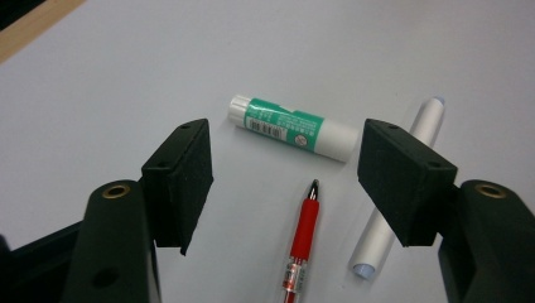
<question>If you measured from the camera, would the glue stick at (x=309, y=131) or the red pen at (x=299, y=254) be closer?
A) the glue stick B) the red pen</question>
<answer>B</answer>
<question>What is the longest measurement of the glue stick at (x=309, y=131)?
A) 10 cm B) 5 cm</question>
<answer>A</answer>
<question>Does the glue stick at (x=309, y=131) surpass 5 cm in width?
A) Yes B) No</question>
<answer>B</answer>
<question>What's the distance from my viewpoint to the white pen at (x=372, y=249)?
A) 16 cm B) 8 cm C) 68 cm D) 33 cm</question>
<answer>A</answer>
